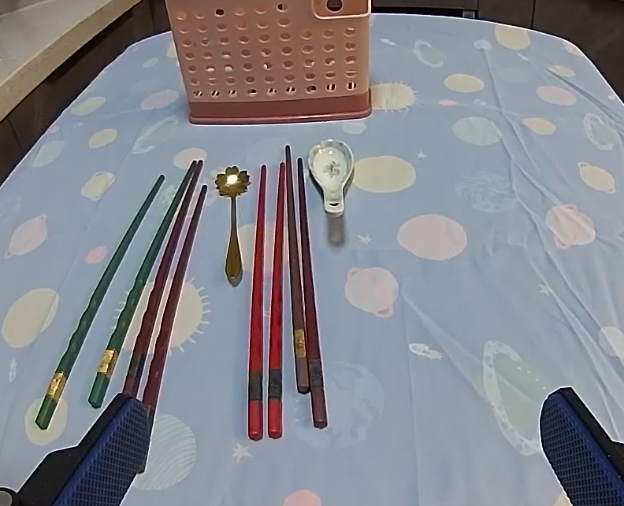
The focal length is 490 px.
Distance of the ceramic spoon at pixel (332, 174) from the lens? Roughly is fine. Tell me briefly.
Its depth is about 39 cm.
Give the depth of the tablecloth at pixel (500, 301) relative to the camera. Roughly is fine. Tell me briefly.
I'd say 29 cm.
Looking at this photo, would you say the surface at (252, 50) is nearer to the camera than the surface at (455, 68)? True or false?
True.
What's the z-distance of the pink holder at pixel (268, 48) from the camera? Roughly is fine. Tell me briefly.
About 41 cm from the camera.
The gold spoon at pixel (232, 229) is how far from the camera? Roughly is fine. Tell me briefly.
Looks like 36 cm.
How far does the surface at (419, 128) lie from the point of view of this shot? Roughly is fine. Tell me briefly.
The surface at (419, 128) sits about 44 cm away.
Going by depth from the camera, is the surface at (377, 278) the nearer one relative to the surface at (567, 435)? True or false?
False.
